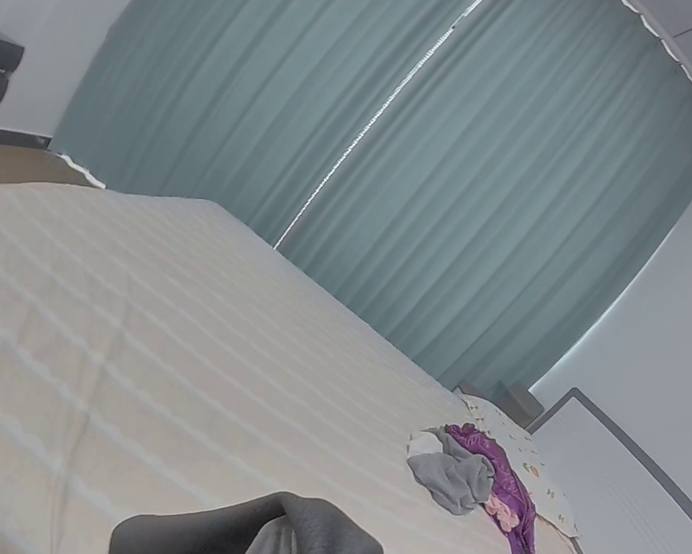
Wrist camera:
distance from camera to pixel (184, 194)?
1.85 meters
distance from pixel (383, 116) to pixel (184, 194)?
1.12 meters
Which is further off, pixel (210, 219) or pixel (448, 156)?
pixel (448, 156)
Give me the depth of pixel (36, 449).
0.22 meters
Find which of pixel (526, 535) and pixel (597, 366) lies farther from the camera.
pixel (597, 366)
